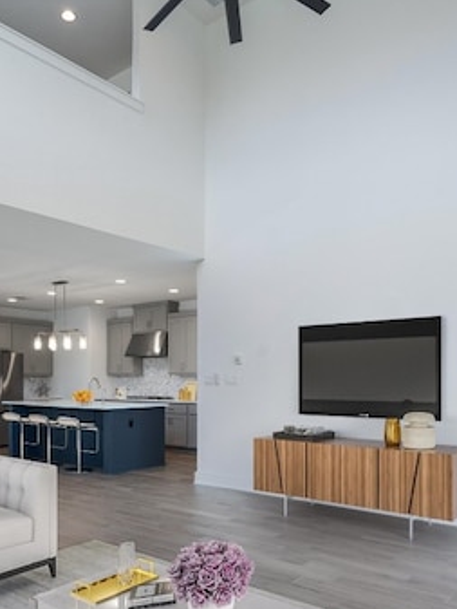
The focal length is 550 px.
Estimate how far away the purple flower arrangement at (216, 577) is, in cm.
202.3
